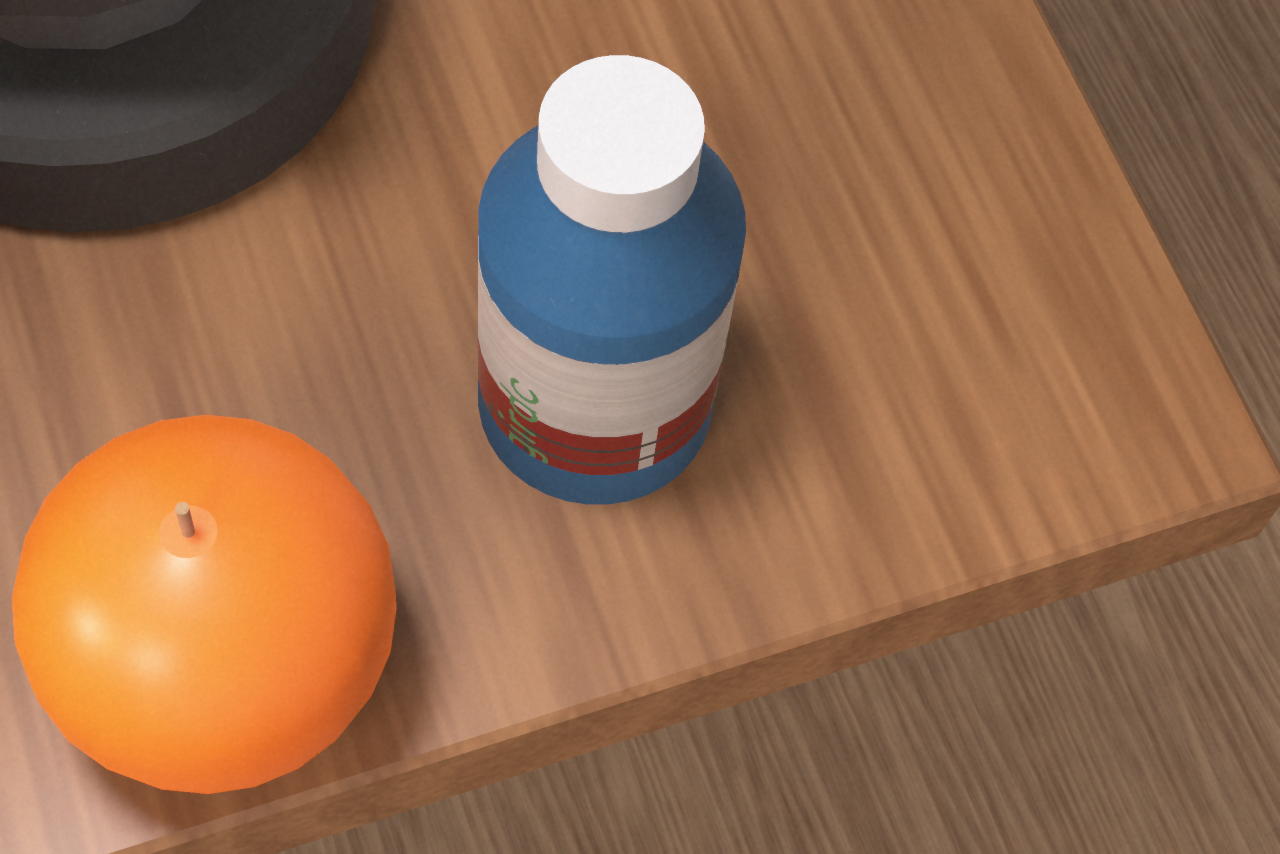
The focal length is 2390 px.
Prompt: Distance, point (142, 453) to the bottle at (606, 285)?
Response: approx 3.6 inches

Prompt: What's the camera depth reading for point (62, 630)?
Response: Roughly 17.1 inches.

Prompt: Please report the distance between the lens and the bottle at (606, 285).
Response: Looks like 17.4 inches.

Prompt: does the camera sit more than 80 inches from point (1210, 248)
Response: No

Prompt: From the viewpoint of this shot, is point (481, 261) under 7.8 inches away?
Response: No

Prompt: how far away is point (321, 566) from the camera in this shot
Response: 17.3 inches, roughly.

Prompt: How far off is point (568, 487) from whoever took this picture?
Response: Close to 20.0 inches.

